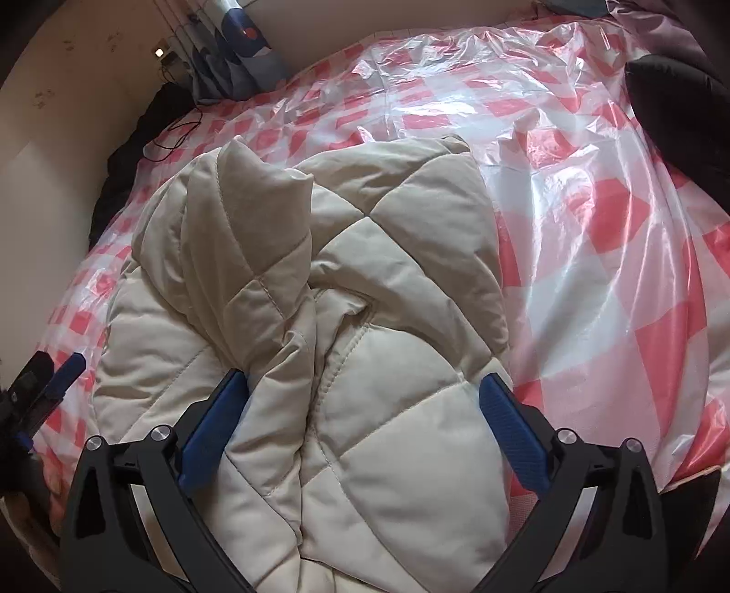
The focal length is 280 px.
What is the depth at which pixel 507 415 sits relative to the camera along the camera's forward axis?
8.3cm

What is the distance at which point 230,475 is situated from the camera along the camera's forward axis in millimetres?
75

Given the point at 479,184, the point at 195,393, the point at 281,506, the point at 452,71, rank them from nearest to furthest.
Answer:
the point at 281,506, the point at 195,393, the point at 479,184, the point at 452,71

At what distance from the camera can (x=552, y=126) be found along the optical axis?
0.641 ft

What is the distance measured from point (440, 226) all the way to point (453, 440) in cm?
9.1

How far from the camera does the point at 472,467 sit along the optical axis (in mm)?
80

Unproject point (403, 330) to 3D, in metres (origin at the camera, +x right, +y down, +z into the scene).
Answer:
(0.016, 0.014, 0.113)

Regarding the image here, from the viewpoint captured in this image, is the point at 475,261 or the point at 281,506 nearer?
the point at 281,506

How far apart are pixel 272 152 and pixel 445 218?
0.464m

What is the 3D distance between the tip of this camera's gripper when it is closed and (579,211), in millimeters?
163

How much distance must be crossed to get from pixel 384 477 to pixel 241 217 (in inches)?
4.63

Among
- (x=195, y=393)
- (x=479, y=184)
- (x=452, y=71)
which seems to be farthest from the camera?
(x=452, y=71)

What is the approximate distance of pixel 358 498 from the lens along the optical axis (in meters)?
0.083

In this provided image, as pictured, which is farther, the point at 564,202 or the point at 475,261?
the point at 564,202

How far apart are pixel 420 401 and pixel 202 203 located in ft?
0.423

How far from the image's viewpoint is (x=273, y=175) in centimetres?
11.0

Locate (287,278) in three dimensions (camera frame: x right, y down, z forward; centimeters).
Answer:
(-3.1, -0.7, 11.2)

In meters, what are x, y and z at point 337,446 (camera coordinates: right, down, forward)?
(-0.010, 0.056, 0.095)

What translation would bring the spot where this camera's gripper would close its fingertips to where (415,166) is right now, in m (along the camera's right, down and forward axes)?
(0.027, -0.106, 0.008)

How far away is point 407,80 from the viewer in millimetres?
412

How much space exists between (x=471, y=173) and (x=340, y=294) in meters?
0.099

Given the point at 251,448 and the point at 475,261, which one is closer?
the point at 251,448

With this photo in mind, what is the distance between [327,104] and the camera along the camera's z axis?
1.572 feet

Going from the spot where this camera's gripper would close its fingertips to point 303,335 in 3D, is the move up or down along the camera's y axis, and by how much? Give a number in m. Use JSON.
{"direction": "up", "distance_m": 0.021}

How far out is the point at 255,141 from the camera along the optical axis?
1.760 ft

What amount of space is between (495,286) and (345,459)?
0.098 m

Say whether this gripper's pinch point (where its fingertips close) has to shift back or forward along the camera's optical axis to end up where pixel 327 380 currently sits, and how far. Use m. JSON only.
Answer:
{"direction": "back", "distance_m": 0.023}
